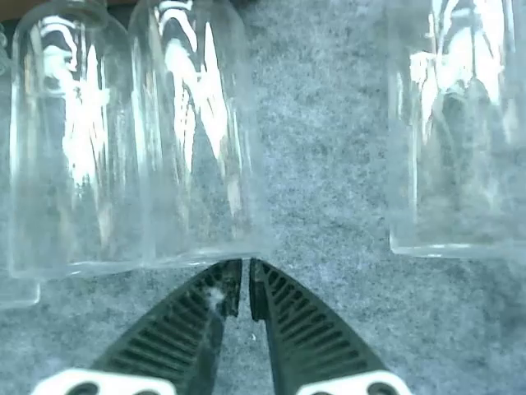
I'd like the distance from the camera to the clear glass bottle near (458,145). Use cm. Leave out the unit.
13.9

